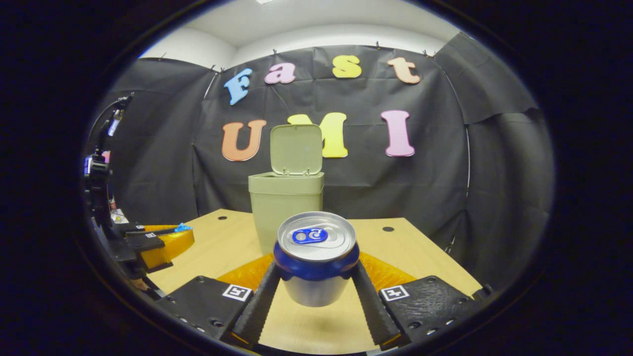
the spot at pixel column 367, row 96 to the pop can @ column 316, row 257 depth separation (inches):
27.5
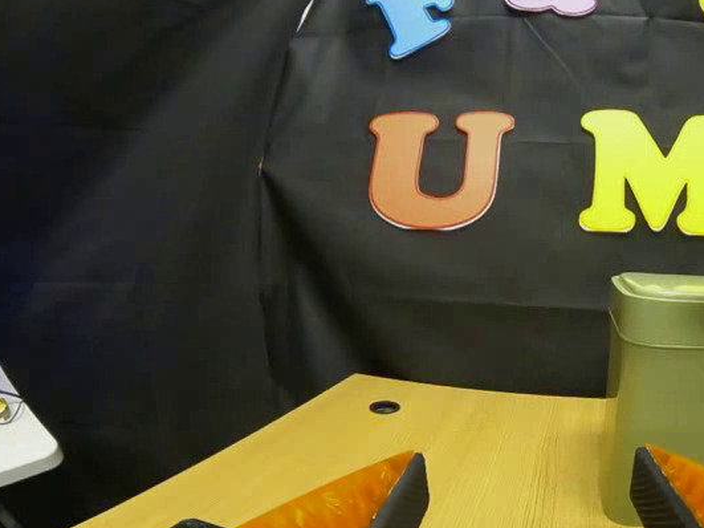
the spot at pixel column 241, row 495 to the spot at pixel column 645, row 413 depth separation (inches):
6.1
